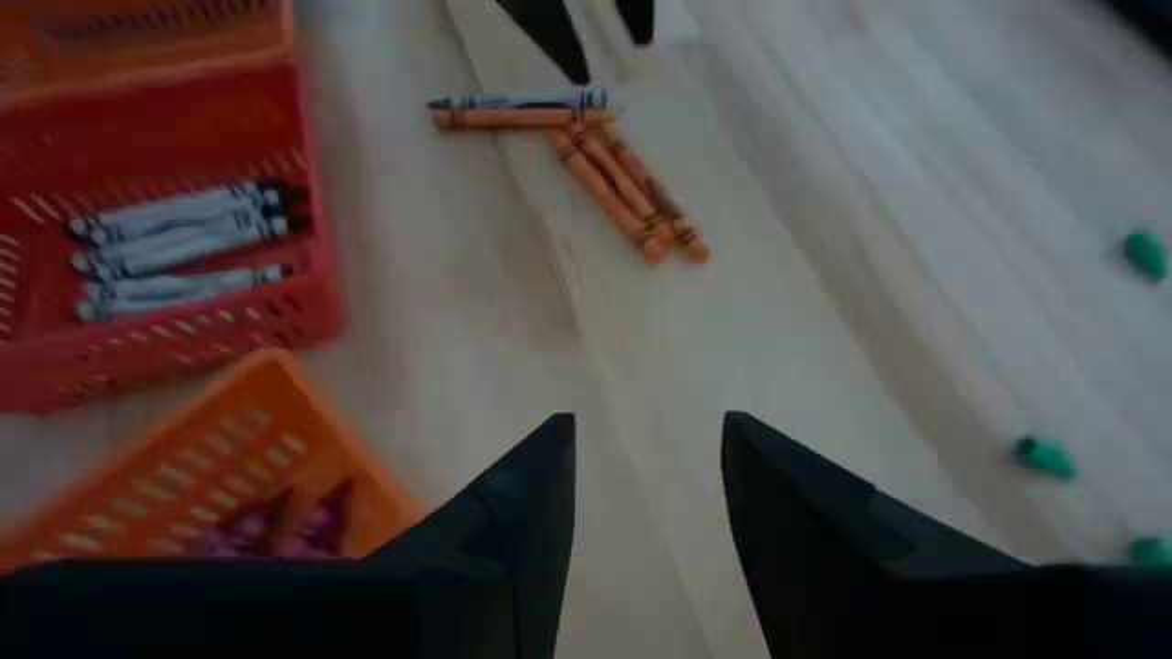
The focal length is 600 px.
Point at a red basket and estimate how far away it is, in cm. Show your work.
Pixel: (112, 147)
Endpoints: (124, 87), (175, 376)
Size in pixels = √((175 - 124)² + (376 - 87)²) = 293 px
True size ≈ 11.6 cm
Depth = focal length × true size / size in pixels = 600 × 11.6 / 293 = 23.8 cm
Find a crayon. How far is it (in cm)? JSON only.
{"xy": [652, 248], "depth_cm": 26.6}
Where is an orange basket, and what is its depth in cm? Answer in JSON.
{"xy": [259, 438], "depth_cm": 19.8}
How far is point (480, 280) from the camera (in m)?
0.263
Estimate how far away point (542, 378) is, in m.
0.242
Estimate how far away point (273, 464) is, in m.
0.210
